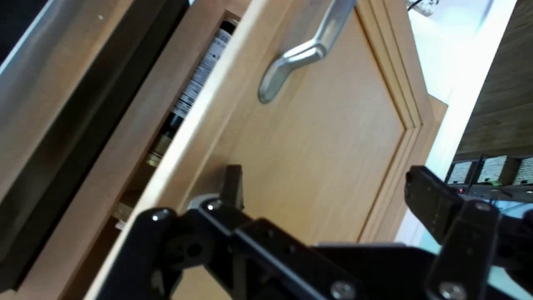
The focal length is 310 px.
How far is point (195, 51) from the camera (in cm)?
40.1
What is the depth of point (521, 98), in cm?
252.0
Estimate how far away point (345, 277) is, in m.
0.072
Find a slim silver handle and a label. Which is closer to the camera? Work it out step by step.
Slim silver handle: at (308, 52), depth ~ 16.9 cm
Label: at (184, 100), depth ~ 42.3 cm
Comparison: 16.9 < 42.3
Closer to the camera: slim silver handle
